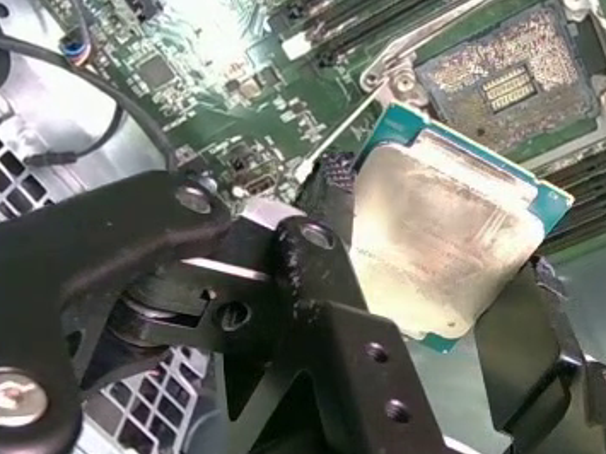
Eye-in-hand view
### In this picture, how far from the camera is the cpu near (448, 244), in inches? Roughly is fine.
6 inches

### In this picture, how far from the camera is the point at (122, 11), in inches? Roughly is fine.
11 inches

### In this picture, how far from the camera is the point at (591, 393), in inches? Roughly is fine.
4 inches

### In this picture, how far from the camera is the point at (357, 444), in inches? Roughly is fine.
3 inches

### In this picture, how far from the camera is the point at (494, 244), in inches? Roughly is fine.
6 inches

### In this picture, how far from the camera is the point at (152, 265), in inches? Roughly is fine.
4 inches

